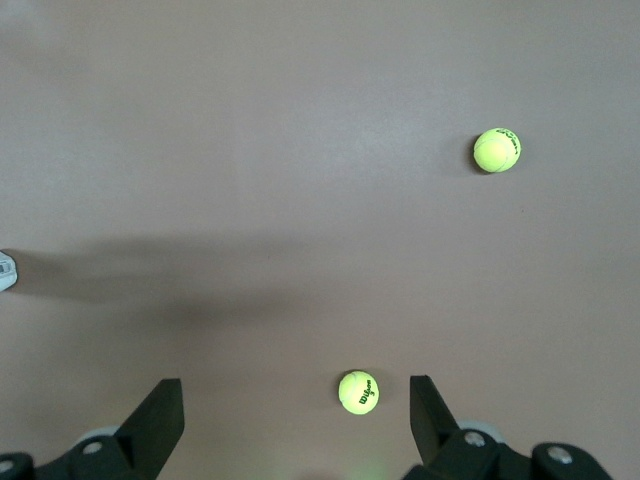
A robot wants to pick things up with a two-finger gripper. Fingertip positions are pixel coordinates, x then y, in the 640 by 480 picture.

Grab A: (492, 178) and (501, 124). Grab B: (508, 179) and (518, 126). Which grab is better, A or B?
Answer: A

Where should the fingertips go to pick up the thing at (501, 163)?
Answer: [[492, 123], [496, 178]]

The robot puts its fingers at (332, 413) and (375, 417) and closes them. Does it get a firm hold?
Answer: No

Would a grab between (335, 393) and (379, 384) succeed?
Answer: Yes

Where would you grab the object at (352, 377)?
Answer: [[333, 394], [383, 386]]

